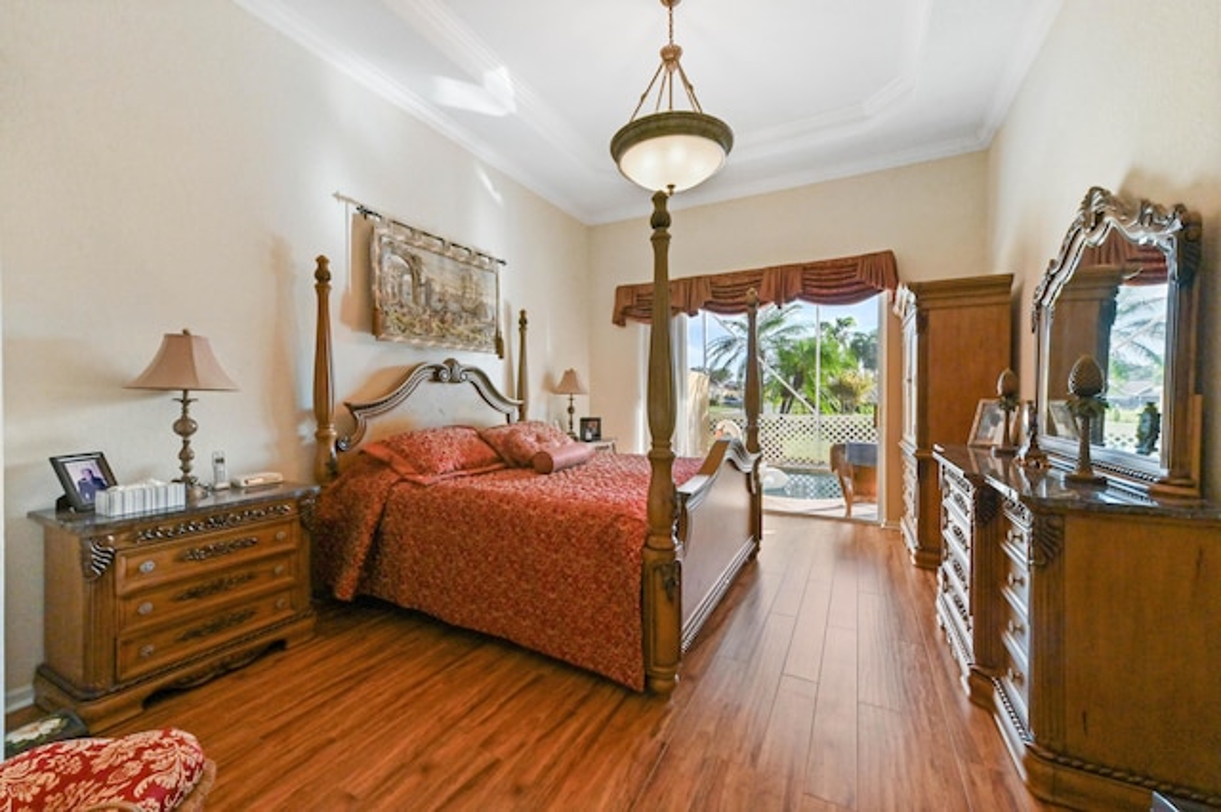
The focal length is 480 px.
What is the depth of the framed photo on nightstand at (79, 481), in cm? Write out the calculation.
Edges: (66, 454), (90, 511)
Actual span: about 23.0 cm
Apparent span = sqrt((90 - 66)^2 + (511 - 454)^2) = 62 px
Depth = focal length * actual span / apparent span = 480 * 23.0 / 62 = 178.1 cm
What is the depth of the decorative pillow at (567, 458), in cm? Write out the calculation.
Edges: (532, 466), (595, 448)
Actual span: about 41.4 cm
Apparent span = sqrt((595 - 532)^2 + (466 - 448)^2) = 66 px
Depth = focal length * actual span / apparent span = 480 * 41.4 / 66 = 301.1 cm
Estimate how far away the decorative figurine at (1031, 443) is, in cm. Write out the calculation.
Edges: (1026, 401), (1039, 469)
Actual span: about 28.2 cm
Apparent span = sqrt((1039 - 1026)^2 + (469 - 401)^2) = 69 px
Depth = focal length * actual span / apparent span = 480 * 28.2 / 69 = 196.2 cm
